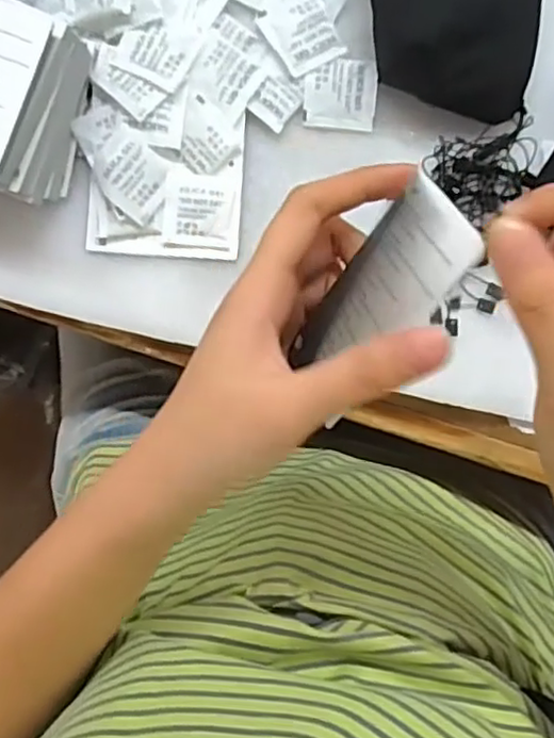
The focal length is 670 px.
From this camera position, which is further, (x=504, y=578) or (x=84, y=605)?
(x=504, y=578)

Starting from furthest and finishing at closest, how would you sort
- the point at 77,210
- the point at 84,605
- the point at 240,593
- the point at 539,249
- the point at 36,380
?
the point at 36,380, the point at 77,210, the point at 240,593, the point at 84,605, the point at 539,249

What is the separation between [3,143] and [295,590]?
0.275m

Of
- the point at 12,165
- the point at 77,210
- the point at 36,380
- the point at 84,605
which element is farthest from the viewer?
the point at 36,380

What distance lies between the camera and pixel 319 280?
277mm

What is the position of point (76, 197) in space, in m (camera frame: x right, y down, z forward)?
(-0.118, -0.102, 0.418)

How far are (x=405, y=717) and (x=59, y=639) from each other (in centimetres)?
14.7

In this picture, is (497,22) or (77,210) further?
(77,210)

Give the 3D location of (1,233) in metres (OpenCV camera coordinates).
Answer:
(-0.163, -0.081, 0.425)

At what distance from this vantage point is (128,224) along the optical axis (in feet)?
1.333

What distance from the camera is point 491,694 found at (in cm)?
31.4

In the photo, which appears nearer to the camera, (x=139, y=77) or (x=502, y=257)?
(x=502, y=257)

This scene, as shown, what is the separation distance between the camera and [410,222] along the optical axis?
24.6cm

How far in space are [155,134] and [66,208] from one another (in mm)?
70

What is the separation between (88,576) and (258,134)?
0.264m

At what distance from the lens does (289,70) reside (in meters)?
0.395

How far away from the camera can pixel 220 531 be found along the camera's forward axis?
37.4 centimetres

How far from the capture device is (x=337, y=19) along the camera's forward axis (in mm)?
393

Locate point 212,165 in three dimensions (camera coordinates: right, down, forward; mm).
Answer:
(-36, -119, 403)

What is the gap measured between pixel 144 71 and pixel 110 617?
296 millimetres

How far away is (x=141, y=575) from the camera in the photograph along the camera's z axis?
278 millimetres

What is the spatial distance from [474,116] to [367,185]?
0.566 feet

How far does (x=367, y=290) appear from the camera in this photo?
0.840 feet
